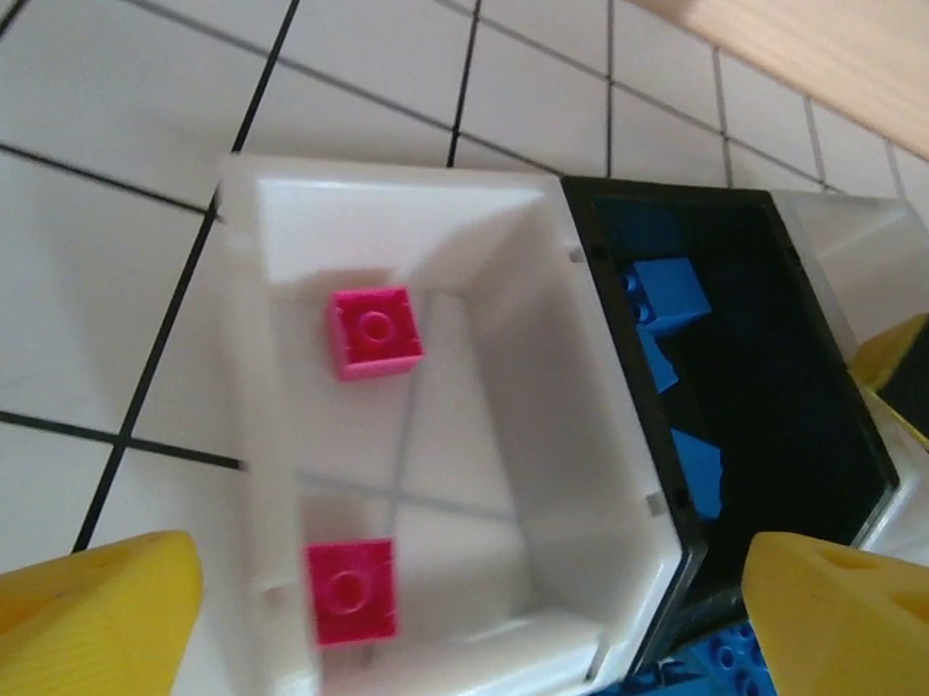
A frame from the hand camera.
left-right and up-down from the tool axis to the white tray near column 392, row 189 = Left 27 millimeters and up 32 millimeters
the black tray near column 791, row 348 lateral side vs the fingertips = Right
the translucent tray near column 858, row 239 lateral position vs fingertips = Right 233 millimeters
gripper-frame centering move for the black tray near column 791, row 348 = Right 145 millimeters and down 40 millimeters
